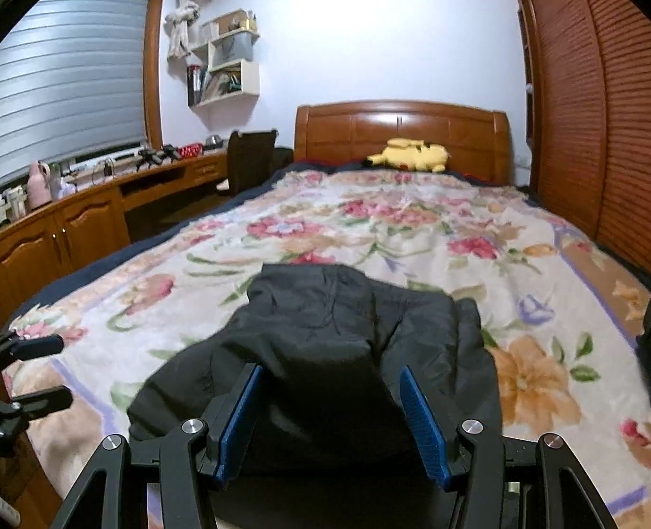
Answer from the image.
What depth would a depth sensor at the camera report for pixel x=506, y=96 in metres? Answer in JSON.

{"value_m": 1.49}

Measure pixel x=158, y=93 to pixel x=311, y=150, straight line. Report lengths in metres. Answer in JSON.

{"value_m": 1.22}

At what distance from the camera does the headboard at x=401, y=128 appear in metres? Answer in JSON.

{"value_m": 1.73}

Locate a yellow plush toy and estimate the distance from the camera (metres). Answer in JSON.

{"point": [410, 155], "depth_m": 1.60}

